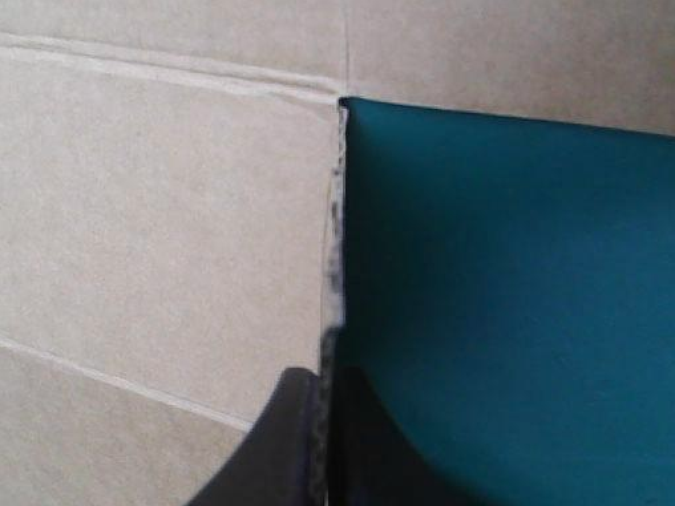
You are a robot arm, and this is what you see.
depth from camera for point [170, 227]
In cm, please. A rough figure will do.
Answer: It's about 18 cm away.
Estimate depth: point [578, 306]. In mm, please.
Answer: I'd say 148 mm.
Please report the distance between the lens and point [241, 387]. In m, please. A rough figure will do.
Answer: 0.20 m or so.
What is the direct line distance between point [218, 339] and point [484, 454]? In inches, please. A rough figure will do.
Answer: Estimated: 3 in.
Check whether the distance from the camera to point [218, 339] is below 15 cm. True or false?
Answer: False
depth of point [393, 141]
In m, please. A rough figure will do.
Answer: About 0.15 m.
